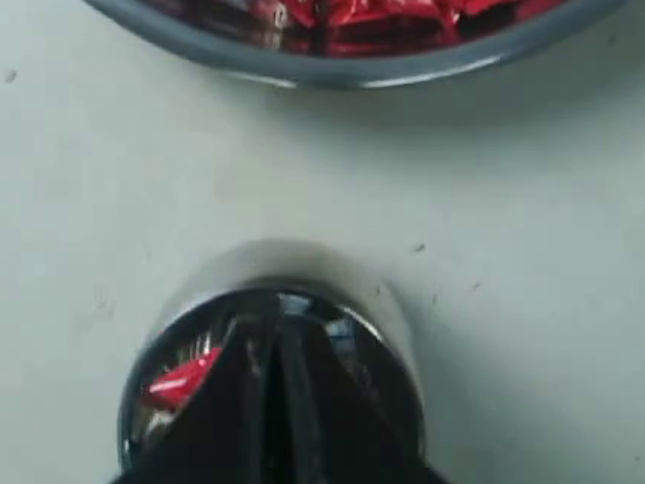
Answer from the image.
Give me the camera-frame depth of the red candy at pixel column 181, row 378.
It's roughly 15.6cm from the lens.
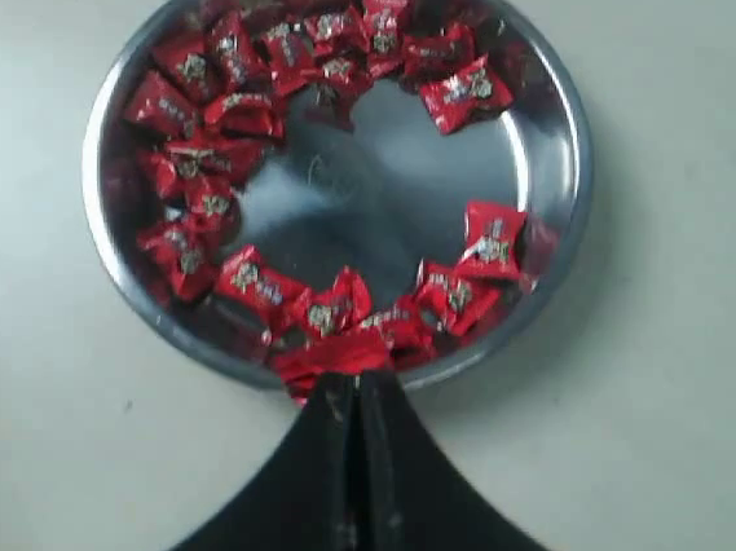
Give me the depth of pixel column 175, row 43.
It's roughly 30.9cm from the lens.
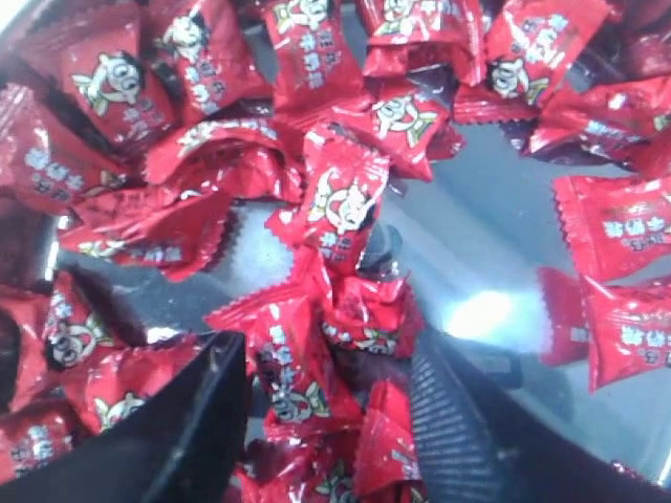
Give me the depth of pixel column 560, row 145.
It's roughly 13.6cm from the lens.
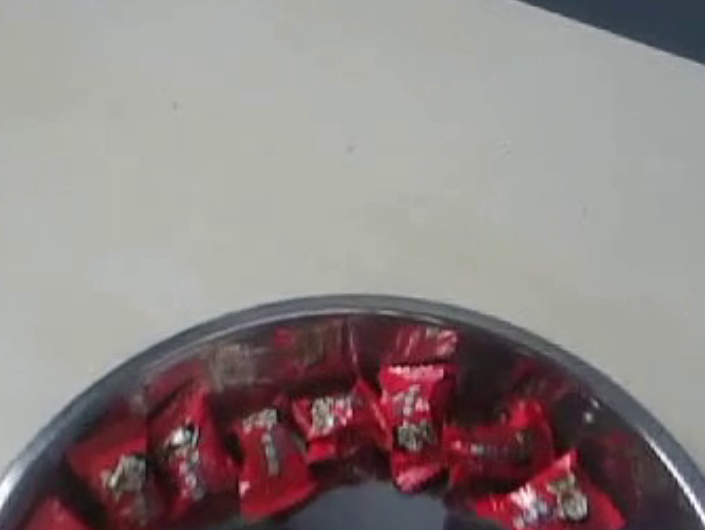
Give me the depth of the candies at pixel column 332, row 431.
It's roughly 35.2cm from the lens.
